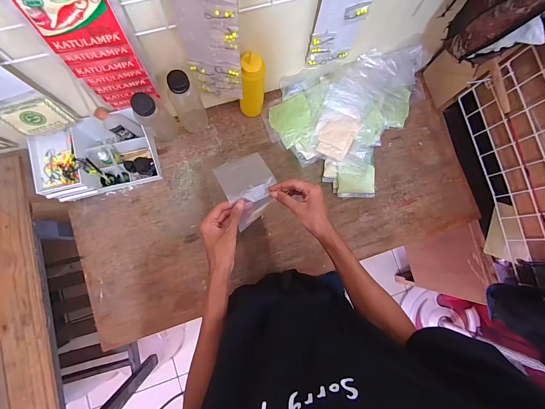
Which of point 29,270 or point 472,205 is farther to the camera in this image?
point 472,205

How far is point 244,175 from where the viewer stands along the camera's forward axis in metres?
0.57

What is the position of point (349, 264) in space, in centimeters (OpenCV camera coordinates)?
(13.4, 10.3, 49.1)

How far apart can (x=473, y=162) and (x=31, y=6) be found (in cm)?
99.6

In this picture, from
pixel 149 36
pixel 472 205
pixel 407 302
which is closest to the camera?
pixel 149 36

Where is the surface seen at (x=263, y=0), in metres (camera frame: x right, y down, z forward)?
(-0.015, -0.338, 0.475)

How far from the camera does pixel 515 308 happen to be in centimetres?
65.3

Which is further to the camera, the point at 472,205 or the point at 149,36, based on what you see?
the point at 472,205

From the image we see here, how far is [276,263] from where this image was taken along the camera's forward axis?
0.71 m

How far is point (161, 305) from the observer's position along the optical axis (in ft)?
2.17

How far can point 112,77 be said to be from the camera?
1.619 ft

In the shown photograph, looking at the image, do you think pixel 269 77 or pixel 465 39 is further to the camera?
pixel 269 77

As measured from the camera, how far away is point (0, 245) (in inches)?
23.12

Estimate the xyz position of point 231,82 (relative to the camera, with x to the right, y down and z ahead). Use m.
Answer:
(-0.082, -0.246, 0.580)

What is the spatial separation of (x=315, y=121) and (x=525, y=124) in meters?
0.48

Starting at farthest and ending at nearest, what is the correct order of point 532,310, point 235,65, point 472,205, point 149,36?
point 472,205 > point 532,310 > point 235,65 > point 149,36

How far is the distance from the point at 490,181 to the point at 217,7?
0.80m

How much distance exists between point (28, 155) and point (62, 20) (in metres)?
0.37

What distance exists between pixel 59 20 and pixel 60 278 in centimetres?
131.4

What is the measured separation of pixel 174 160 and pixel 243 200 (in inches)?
11.37

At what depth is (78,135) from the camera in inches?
25.13

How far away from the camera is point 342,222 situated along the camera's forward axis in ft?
2.43

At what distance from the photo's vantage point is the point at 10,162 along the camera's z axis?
24.09 inches
